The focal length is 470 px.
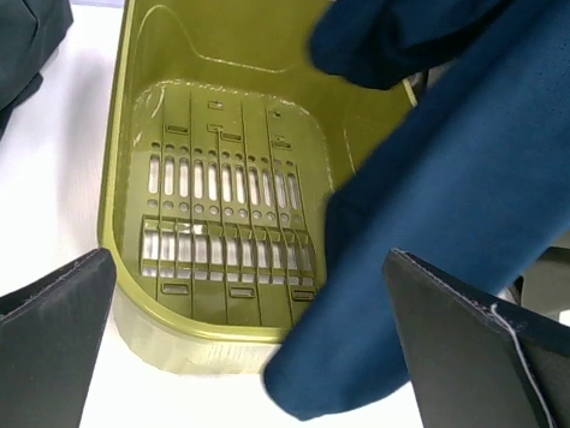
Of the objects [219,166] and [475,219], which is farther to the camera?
[219,166]

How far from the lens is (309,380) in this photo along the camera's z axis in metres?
0.284

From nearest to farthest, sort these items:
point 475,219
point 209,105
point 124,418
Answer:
point 475,219 → point 124,418 → point 209,105

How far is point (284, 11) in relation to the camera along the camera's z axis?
505 millimetres

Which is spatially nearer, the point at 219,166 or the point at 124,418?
the point at 124,418

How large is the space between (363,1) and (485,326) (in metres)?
0.194

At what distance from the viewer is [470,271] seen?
0.830 feet

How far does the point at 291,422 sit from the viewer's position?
41.8 cm

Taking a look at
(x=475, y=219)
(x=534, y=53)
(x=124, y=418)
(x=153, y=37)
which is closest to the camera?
(x=534, y=53)

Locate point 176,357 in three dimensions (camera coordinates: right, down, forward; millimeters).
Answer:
(-78, 103, 333)

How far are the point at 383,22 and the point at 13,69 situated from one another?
23.8 centimetres

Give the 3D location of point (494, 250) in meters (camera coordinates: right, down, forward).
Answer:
(0.107, 0.019, 0.246)

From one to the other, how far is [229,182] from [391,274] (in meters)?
0.379

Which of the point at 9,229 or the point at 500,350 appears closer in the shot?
the point at 500,350

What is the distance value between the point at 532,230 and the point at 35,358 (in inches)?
8.88

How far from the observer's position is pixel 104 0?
62.0cm

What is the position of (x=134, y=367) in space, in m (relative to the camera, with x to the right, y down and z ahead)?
(-0.128, 0.130, 0.392)

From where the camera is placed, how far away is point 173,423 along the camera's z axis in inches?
15.02

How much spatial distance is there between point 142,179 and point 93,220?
6.4 centimetres

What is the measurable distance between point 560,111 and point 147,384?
0.352m

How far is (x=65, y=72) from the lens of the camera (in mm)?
530

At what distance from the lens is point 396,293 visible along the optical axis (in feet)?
0.478

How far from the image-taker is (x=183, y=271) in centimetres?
43.6
